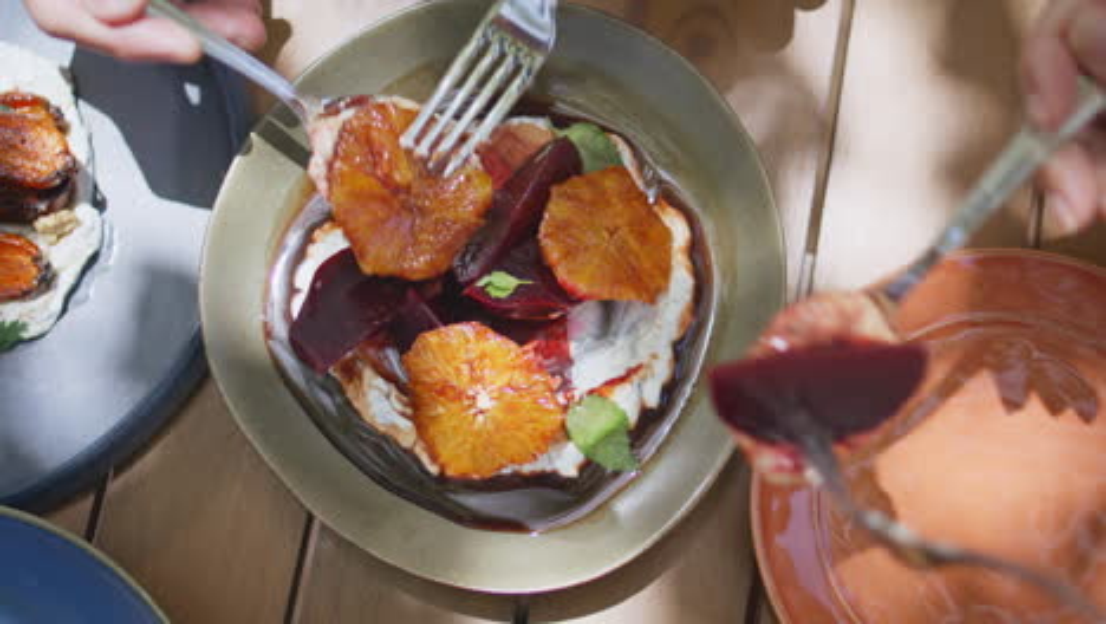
Give me the direct distance from the fork tine @ <457, 100> to the beet slice @ <816, 391>. -> About 19.7 cm, straight-line.
For a two-finger grasp, how wide is the fork tine @ <457, 100>? -> It's about 0.3 cm across.
the roasted orange slice @ <400, 197> how wide -> Close to 6.9 cm.
Along whichever side is longest, how long is the beet slice @ <816, 391>? -> I make the beet slice @ <816, 391> about 6.5 cm.
